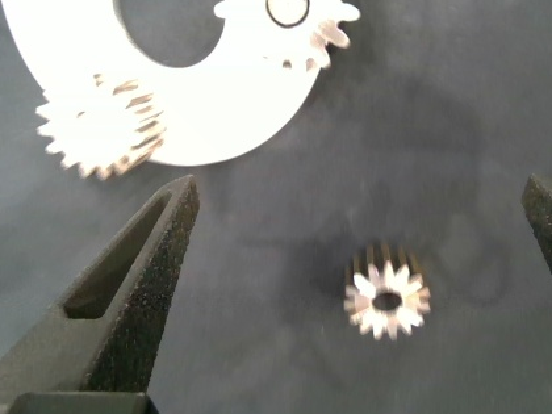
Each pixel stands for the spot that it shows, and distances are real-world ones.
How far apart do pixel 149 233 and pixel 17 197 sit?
18.0cm

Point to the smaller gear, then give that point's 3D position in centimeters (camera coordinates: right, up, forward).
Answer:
[388, 295], at (5.7, -4.4, 20.9)

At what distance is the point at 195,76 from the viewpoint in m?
0.199

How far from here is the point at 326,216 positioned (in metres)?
0.221

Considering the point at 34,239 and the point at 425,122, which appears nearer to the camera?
the point at 425,122

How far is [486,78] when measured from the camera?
18.4cm

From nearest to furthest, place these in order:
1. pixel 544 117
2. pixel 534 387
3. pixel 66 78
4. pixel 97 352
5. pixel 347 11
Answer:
pixel 97 352 → pixel 347 11 → pixel 544 117 → pixel 66 78 → pixel 534 387

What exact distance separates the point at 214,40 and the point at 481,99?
0.124 meters

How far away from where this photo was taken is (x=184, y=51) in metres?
0.200

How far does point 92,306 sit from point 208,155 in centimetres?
13.2

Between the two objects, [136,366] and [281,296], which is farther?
[281,296]

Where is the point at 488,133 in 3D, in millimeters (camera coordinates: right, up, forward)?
(100, 35, 192)

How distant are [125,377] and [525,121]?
192 mm

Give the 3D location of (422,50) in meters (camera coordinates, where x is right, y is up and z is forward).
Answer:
(0.065, 0.070, 0.184)

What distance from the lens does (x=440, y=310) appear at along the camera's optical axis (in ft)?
0.759

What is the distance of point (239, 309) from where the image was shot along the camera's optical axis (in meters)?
0.251

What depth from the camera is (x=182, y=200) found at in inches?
4.51

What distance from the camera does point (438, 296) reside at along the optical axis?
0.228 meters
